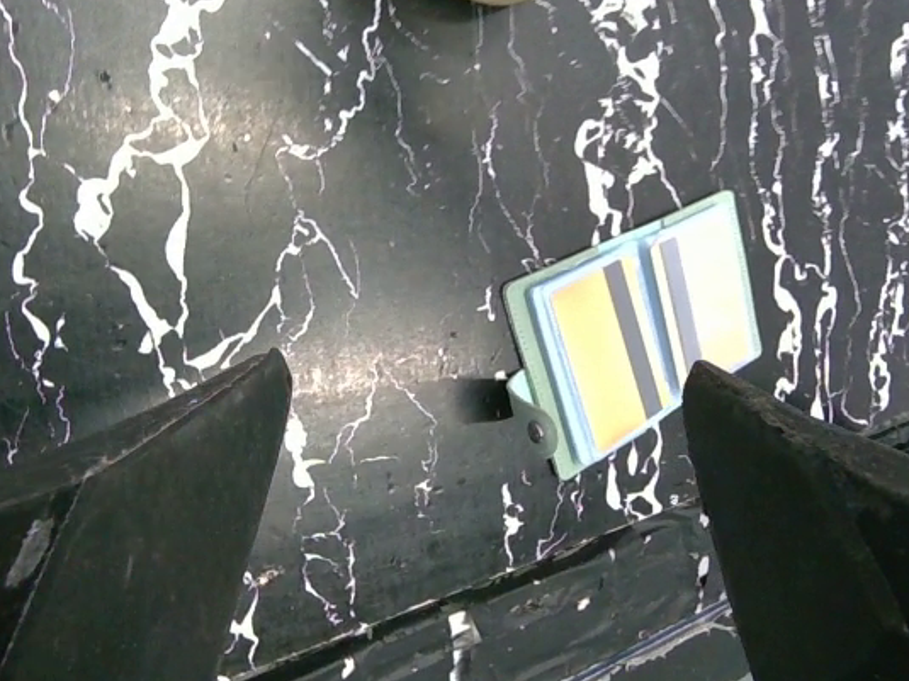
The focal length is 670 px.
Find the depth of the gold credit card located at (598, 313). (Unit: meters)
0.328 meters

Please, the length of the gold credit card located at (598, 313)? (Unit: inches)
3.4 inches

